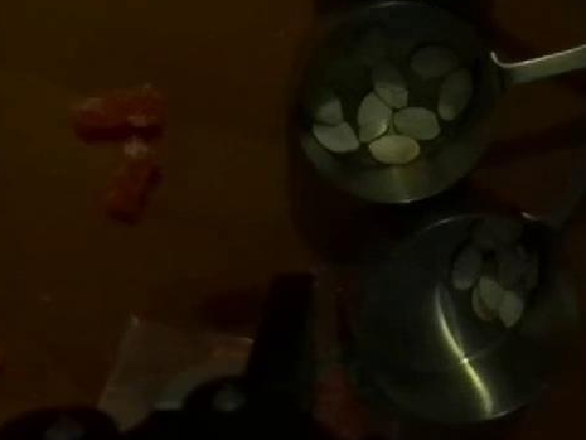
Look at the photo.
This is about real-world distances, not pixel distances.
1. Let me check the distance from the point at (516,207) to the point at (282,153).
9.5cm
2. Estimate the distance from the camera to the point at (373,173).
33.4cm
3. What's the camera's distance to the point at (256,284)?
36.8cm
4. Q: distance between the point at (440,61) and the point at (300,172)?
6.7cm
5. From where this photo was taken, how far away is the point at (282,153)?
34.4cm
6. How far apart, point to point, are the point at (256,284) and the point at (373,173)?
7.0cm
